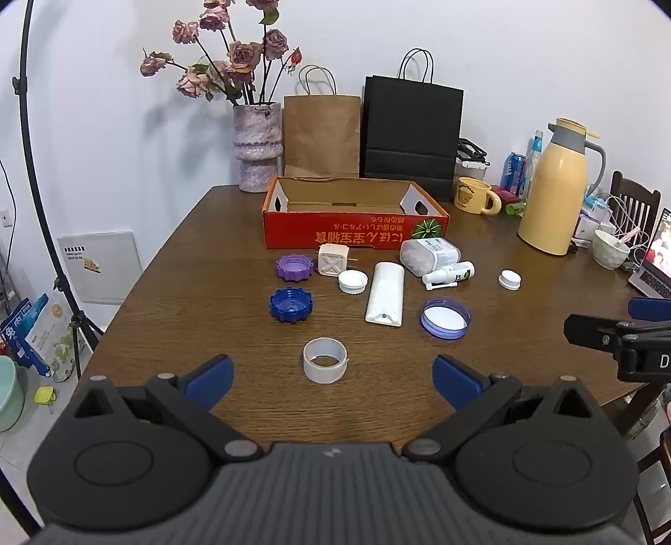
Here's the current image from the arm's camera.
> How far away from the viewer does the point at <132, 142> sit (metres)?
Around 0.777 metres.
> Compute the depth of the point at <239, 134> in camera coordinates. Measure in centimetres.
Around 70.6 centimetres.
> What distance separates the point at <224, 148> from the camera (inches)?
Around 32.7 inches.
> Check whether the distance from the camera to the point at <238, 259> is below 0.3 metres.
No.
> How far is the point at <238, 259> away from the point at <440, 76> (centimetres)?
Around 77.0 centimetres.
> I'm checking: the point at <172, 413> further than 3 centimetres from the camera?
Yes.
